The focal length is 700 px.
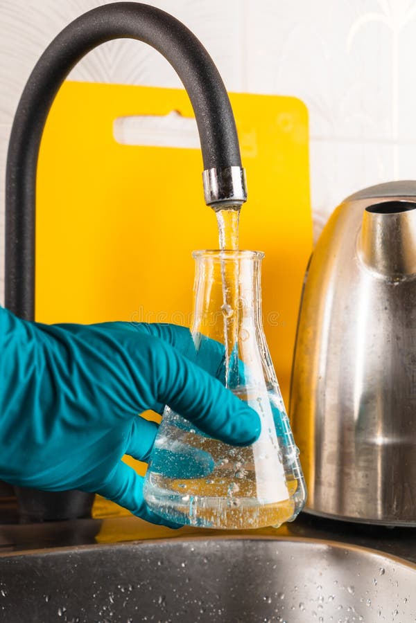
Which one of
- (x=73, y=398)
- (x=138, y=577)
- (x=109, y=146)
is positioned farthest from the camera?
(x=109, y=146)

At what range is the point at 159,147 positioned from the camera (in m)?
0.71

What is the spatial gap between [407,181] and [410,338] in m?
0.15

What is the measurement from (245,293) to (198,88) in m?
0.11

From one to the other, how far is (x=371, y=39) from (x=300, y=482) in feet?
2.05

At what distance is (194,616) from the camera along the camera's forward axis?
0.53 m

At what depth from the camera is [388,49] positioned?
2.72 feet

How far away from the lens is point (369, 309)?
562mm

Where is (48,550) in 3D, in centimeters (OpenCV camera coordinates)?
(-12, 18, 52)

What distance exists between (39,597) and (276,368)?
33 cm

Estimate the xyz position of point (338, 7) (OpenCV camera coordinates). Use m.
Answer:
(0.15, -0.35, 0.80)

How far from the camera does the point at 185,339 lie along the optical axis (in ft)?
1.45

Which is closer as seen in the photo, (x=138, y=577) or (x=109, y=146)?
(x=138, y=577)

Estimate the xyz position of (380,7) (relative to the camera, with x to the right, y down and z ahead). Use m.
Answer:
(0.20, -0.36, 0.82)

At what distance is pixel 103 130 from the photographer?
2.25 feet

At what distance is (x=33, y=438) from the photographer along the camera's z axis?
34 centimetres

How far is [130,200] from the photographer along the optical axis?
70cm

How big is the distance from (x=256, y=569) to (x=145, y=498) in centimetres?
21

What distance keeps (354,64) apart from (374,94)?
0.14ft

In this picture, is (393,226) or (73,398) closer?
(73,398)

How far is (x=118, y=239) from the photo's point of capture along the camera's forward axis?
693mm

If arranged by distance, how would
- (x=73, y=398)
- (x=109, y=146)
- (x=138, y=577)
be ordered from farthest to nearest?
1. (x=109, y=146)
2. (x=138, y=577)
3. (x=73, y=398)

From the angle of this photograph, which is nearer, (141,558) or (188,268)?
(141,558)
